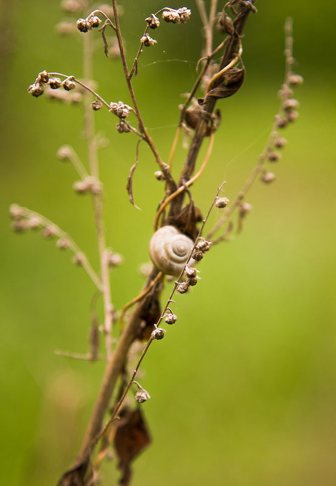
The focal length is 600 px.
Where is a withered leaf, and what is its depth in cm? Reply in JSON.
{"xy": [130, 185], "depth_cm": 16.0}
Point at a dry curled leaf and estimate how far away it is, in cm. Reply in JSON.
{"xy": [130, 440], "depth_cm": 18.4}
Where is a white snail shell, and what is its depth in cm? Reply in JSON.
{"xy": [170, 250], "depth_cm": 15.8}
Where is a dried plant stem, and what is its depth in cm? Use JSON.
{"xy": [97, 197], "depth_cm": 21.3}
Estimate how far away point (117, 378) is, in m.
0.180
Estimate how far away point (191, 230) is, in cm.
16.8
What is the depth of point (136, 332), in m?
0.174
